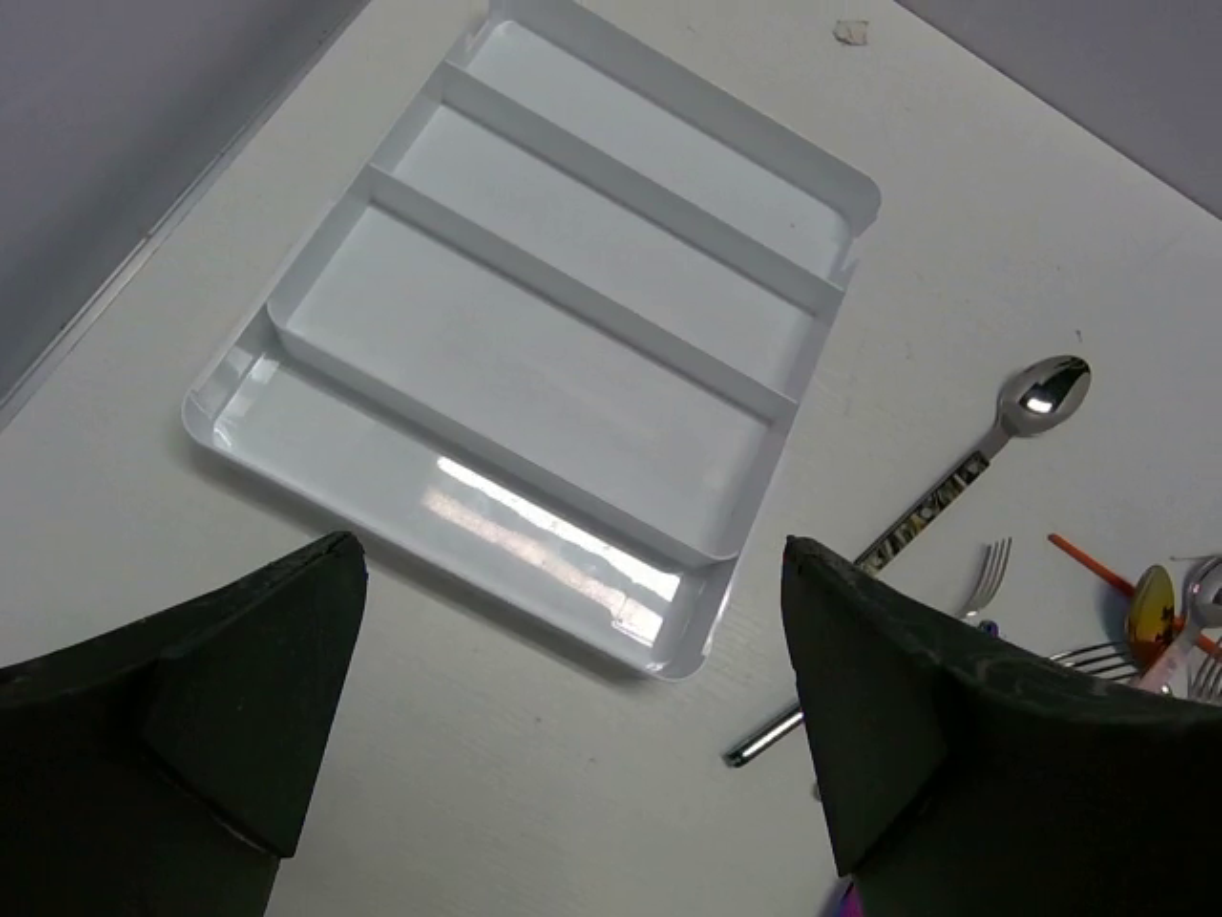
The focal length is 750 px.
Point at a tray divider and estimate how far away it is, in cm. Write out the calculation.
Position in the image: (464, 94)
Edge pixels: (443, 81), (824, 301)
Size in pixels = √((824 - 443)² + (301 - 81)²) = 440 px
Real size ≈ 25.6 cm
Depth = focal length · real size / size in pixels = 750 · 25.6 / 440 = 43.6 cm
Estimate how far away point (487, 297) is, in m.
0.42
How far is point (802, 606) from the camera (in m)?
0.13
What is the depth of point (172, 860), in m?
0.08
